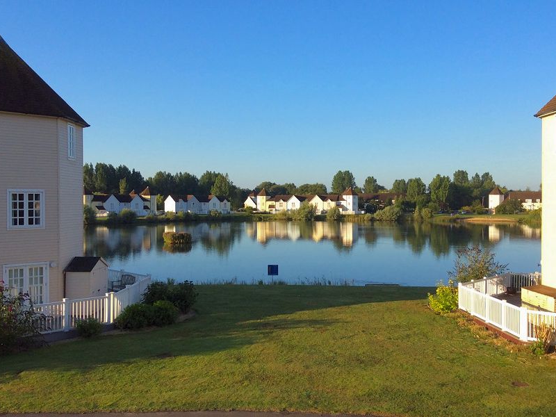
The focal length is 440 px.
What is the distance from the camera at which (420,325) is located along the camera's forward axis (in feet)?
41.0

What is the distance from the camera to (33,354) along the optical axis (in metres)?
9.81

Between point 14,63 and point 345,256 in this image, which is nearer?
point 14,63

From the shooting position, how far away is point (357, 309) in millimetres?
15124

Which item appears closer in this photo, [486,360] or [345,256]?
[486,360]

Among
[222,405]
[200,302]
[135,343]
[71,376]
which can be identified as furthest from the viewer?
[200,302]

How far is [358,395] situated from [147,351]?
503 centimetres

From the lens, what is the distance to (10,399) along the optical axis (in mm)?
7195

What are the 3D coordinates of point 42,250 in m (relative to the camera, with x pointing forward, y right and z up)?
(14.15, -7.62, -1.36)

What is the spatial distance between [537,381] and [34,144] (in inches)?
583

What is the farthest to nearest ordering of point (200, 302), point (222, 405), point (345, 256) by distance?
point (345, 256)
point (200, 302)
point (222, 405)

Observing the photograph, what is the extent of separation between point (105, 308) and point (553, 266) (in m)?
12.9

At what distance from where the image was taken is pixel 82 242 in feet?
53.9

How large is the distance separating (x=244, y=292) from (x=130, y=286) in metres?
6.96

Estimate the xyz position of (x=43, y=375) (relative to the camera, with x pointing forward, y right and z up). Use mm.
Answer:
(8308, -4448, -3170)

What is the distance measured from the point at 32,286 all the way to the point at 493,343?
13.4m

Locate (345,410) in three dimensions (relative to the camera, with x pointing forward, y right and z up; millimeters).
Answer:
(6833, 1050, -3131)

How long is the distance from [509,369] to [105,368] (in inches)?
316

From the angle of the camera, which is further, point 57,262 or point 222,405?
point 57,262

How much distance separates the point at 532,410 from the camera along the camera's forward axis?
22.5 feet

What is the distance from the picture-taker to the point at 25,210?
45.4ft

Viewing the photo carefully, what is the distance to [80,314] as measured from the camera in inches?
471

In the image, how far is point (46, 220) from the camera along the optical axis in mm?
14222
